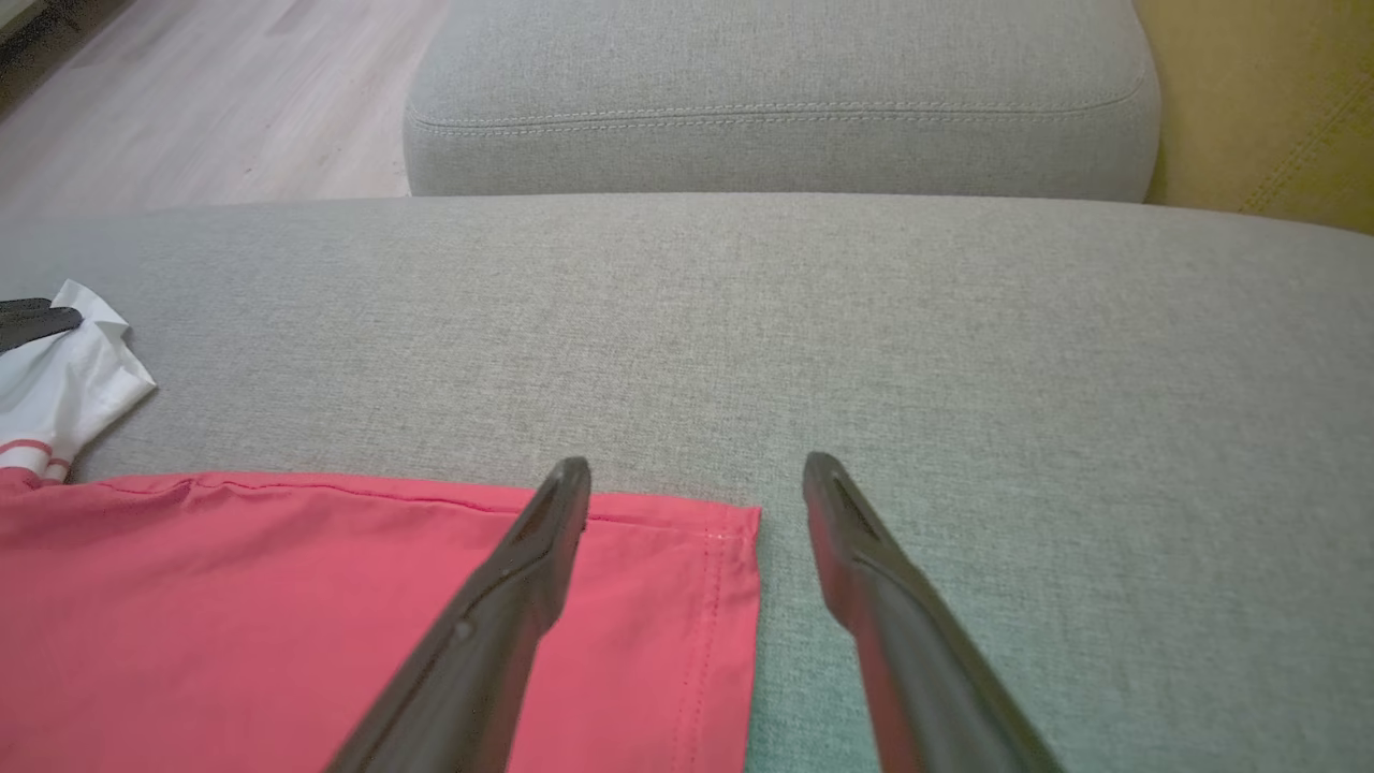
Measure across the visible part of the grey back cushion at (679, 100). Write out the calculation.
Physical size ≈ 51.9 cm
Opposite edges: (407, 100), (1160, 100)
Size in pixels = 1160 - 407 = 753 px
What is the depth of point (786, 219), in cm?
24.4
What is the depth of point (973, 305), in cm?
20.1
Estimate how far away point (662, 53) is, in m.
0.34
